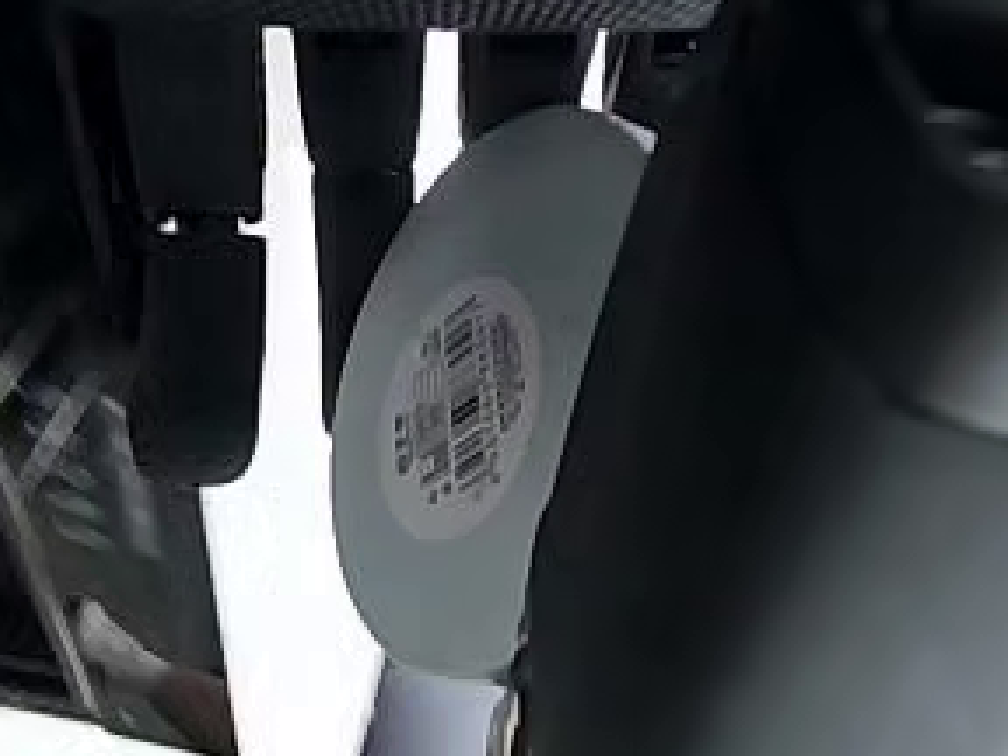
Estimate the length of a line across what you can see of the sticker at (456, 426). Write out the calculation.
True size ≈ 2.8 cm
Edge pixels: (428, 540), (493, 279)
Size in the image = √((493 − 428)² + (540 − 279)²) = 269 px
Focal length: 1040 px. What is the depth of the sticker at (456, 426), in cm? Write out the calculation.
Depth = focal length × true size ÷ size in the image = 1040 × 2.8 ÷ 269 = 10.8 cm
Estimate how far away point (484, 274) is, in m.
0.109
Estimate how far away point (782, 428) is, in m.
0.047
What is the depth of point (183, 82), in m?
0.119
